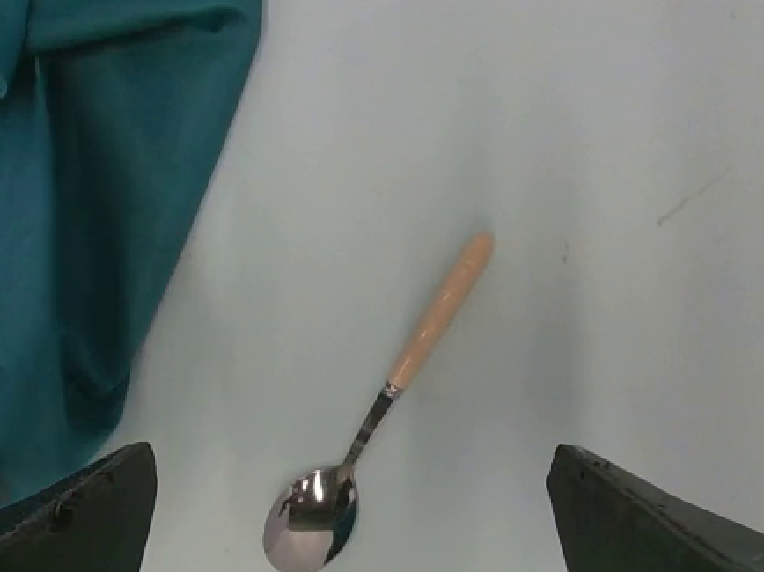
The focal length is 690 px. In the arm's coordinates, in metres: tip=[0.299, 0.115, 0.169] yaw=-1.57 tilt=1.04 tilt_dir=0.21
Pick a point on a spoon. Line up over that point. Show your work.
Spoon: pixel (310, 521)
Where the gripper would land: (473, 447)
Gap right in the image ≈ -0.067 m
Gap up in the image ≈ -0.031 m
Image right, in the arm's axes = (cos(yaw), sin(yaw)) = (cos(-1.57), sin(-1.57)) = (0.001, -1.000)
Image up, in the arm's axes = (-sin(yaw), cos(yaw)) = (1.000, 0.001)
Move = gap right * image right + gap up * image up = -0.067 * (0.001, -1.000) + (-0.031) * (1.000, 0.001) = (-0.031, 0.067) m
Target = tip + move = (0.299, 0.115) + (-0.031, 0.067) = (0.268, 0.182) m
Length of the move = sqrt((-0.031)^2 + 0.067^2) = 0.074 m
Lined up to begin with (within 0.02 m)? 0.074 >= 0.02, so no
